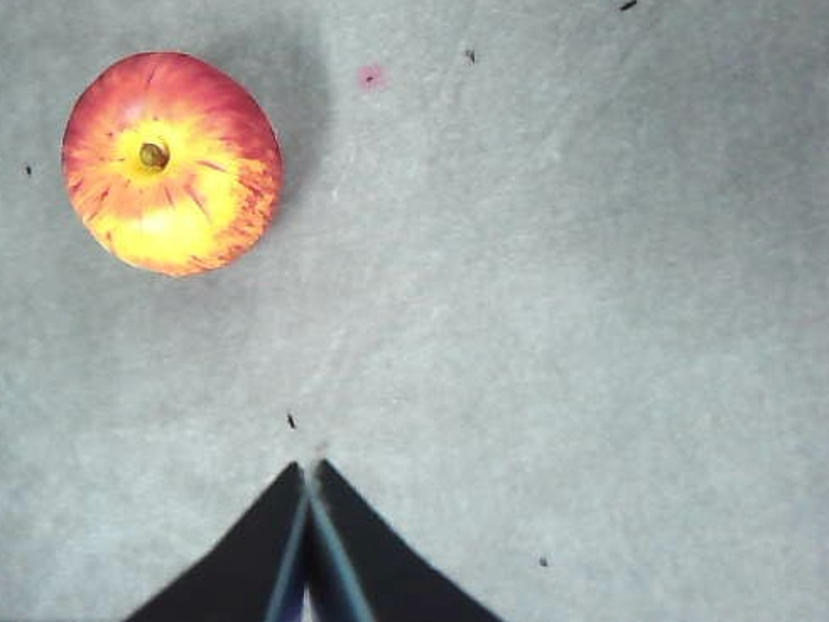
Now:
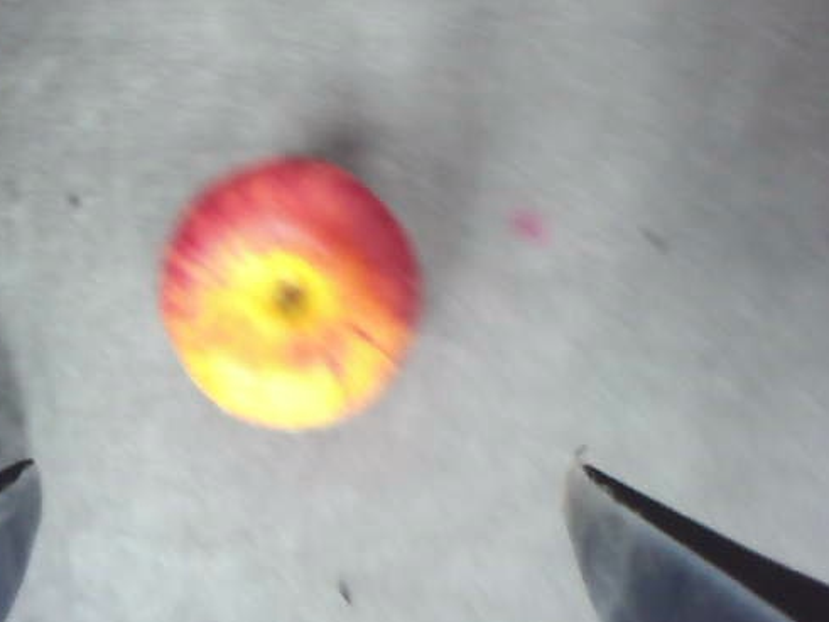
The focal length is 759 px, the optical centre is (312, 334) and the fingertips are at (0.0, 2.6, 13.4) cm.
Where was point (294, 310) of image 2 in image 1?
[159, 163]
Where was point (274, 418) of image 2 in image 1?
[164, 255]
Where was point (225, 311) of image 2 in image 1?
[106, 177]
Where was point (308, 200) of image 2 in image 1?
[153, 75]
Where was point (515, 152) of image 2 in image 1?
[349, 22]
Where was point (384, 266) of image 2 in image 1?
[223, 112]
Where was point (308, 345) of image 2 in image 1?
[173, 186]
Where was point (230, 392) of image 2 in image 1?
[125, 243]
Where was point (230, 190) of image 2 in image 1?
[95, 85]
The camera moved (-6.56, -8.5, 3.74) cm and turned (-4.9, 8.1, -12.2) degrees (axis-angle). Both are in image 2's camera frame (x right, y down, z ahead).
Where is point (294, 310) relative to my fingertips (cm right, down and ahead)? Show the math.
Same point in image 1: (159, 163)
Lens distortion: small
With the camera's turn undone = (159, 163) rotated by (4.9, -8.1, 12.2) degrees = (89, 44)
Parallax in y = 44 - 310 = -266 px
Pixels from centre = 44 - 334 = -290 px
Depth = (focal length × move down - pixels from centre × move ahead) / parallax = (759 × (-8.5) - (-290) × 3.74) / (-266) = (-6451.5 - (-1084.6)) / (-266) = -5366.9 / (-266) = 20.2 cm
Right of the camera = (x - centre x) × depth / focal length = (294 - 312) × 20.2 / 759 = -0.5 cm
Down from the camera = (y - centre y) × depth / focal length = (310 - 334) × 20.2 / 759 = -0.6 cm
From the fingertips = (right, down, depth) - fingertips = (-0.5, -0.6, 20.2) - (0.0, 2.6, 13.4) = (-0.5, -3.2, 6.8) cm
Would closing now pinch that exact spot? no
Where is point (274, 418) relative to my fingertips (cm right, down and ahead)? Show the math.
Same point in image 1: (164, 255)
Lens distortion: small
With the camera's turn undone = (164, 255) rotated by (4.9, -8.1, 12.2) degrees = (75, 142)
Parallax in y = 142 - 418 = -276 px
Pixels from centre = 142 - 334 = -192 px
Depth = (focal length × move down - pixels from centre × move ahead) / parallax = (759 × (-8.5) - (-192) × 3.74) / (-276) = (-6451.5 - (-718.08)) / (-276) = -5733.42 / (-276) = 20.8 cm
Right of the camera = (x - centre x) × depth / focal length = (274 - 312) × 20.8 / 759 = -1.0 cm
Down from the camera = (y - centre y) × depth / focal length = (418 - 334) × 20.8 / 759 = 2.3 cm
From the fingertips = (right, down, depth) - fingertips = (-1.0, 2.3, 20.8) - (0.0, 2.6, 13.4) = (-1.0, -0.3, 7.4) cm
Would closing now pinch that exact spot? no
